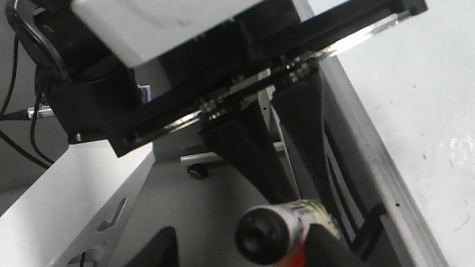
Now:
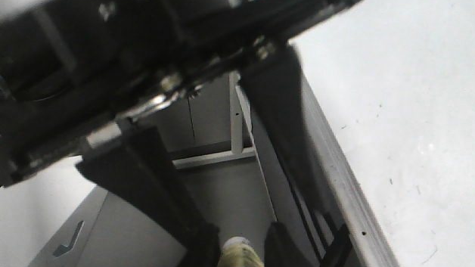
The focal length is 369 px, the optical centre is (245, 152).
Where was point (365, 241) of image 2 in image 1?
[399, 212]
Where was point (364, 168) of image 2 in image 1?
[397, 145]
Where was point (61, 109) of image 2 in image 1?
moved
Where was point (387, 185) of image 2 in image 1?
[420, 160]
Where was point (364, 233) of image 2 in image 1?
[397, 204]
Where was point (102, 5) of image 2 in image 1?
moved
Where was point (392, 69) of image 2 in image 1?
[426, 50]
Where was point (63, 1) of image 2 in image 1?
moved
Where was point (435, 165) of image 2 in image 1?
[468, 139]
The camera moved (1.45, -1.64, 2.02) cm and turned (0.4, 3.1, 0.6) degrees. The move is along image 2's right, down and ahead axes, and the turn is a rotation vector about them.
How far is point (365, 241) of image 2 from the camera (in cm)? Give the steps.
In image 1: (399, 212)
Lens distortion: small
With the camera's turn undone = (399, 212) rotated by (-0.4, -3.1, -0.6) degrees = (377, 212)
Shift in y = 212 - 241 = -29 px
Pixels from centre = 212 - 152 = 60 px
Depth = (focal length × move down - pixels from centre × move ahead) / shift = (369 × (-1.64) - 60 × 2.02) / (-29) = (-605.16 - 121.2) / (-29) = -726.36 / (-29) = 25.0 cm
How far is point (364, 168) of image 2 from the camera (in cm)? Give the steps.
In image 1: (397, 145)
Lens distortion: small
With the camera's turn undone = (397, 145) rotated by (-0.4, -3.1, -0.6) degrees = (374, 146)
Shift in y = 146 - 168 = -22 px
Pixels from centre = 146 - 152 = -6 px
Depth = (focal length × move down - pixels from centre × move ahead) / shift = (369 × (-1.64) - (-6) × 2.02) / (-22) = (-605.16 - (-12.12)) / (-22) = -593.04 / (-22) = 27.0 cm
